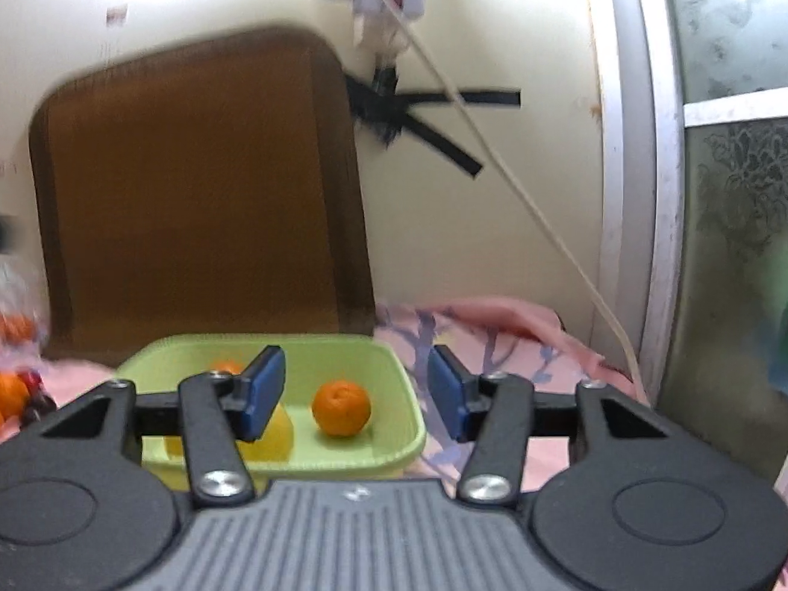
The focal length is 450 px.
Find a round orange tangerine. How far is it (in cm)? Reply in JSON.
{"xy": [341, 408], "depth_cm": 27.7}
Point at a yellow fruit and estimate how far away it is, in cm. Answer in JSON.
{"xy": [278, 435], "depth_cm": 21.4}
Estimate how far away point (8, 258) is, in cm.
46.5
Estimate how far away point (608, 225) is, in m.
0.450
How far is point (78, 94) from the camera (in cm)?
43.6
